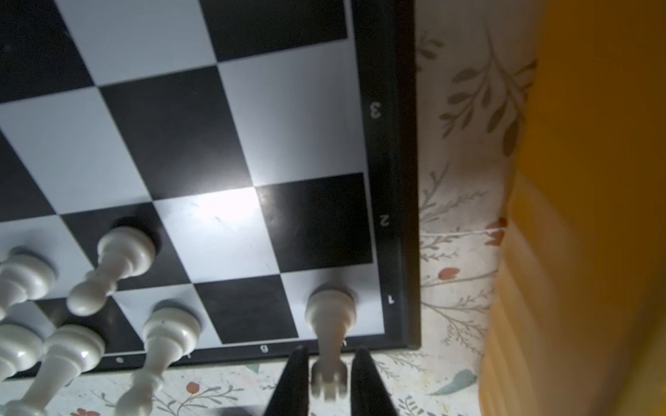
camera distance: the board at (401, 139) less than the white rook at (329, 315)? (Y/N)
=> Y
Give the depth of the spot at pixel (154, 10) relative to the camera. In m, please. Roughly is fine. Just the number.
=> 0.07
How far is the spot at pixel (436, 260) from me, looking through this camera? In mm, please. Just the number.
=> 120
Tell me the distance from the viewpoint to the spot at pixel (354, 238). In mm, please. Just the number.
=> 96
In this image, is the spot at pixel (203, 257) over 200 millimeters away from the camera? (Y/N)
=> N
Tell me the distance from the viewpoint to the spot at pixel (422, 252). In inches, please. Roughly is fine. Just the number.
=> 5
